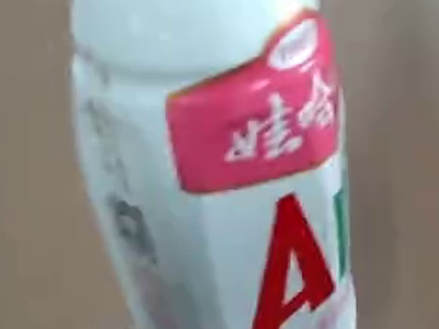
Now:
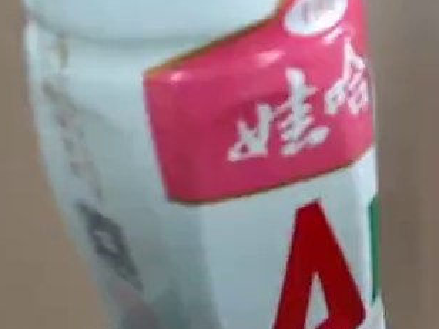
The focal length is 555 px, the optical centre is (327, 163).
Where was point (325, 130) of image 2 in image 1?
[299, 139]
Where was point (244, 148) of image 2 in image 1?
[237, 152]
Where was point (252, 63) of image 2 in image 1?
[245, 89]
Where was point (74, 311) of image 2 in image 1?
[79, 304]
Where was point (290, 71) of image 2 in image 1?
[272, 96]
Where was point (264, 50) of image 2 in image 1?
[253, 80]
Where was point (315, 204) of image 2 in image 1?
[291, 195]
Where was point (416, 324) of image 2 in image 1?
[392, 316]
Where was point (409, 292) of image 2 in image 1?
[387, 288]
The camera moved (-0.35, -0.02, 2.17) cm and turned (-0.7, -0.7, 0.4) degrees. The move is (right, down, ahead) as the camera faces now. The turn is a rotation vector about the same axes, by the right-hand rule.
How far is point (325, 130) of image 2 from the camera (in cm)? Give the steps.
Same point in image 1: (299, 139)
Lens distortion: small
Corrected for the turn = (299, 139) rotated by (0.7, 0.7, -0.4) degrees = (306, 132)
Shift in x = 306 − 325 = -19 px
Pixels from centre = 306 − 327 = -21 px
Depth = (focal length × move right − pixels from centre × move ahead) / shift = (555 × (-0.35) − (-21) × 2.17) / (-19) = (-194.25 − (-45.57)) / (-19) = -148.68 / (-19) = 7.8 cm
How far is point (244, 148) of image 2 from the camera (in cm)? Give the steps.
Same point in image 1: (237, 152)
Lens distortion: small
Corrected for the turn = (237, 152) rotated by (0.7, 0.7, -0.4) degrees = (244, 146)
Shift in y = 146 − 148 = -2 px, too small to triangulate
Depth by eye ≈ 7.3 cm
